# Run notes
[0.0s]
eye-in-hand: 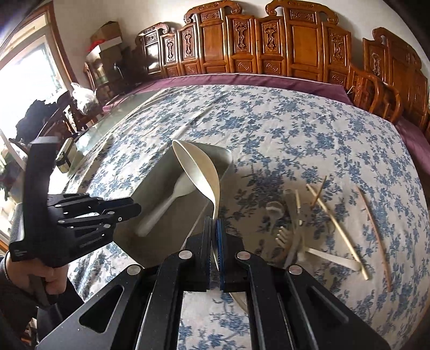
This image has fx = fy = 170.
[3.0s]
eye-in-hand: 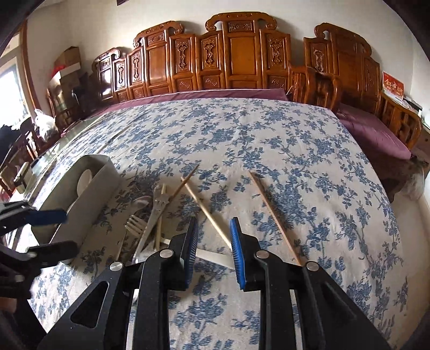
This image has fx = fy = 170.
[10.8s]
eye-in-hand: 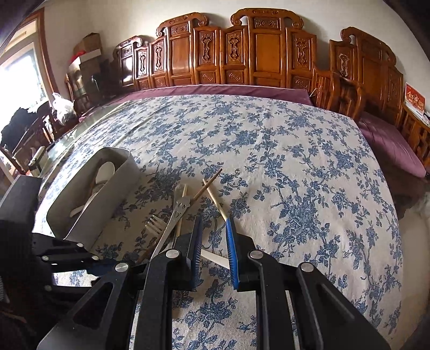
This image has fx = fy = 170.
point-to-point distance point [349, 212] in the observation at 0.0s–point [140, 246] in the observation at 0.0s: 34 centimeters
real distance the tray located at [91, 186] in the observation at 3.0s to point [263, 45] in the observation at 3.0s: 125 centimeters
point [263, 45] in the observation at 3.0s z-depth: 82 centimeters
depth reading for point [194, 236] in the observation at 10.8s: 9 centimeters
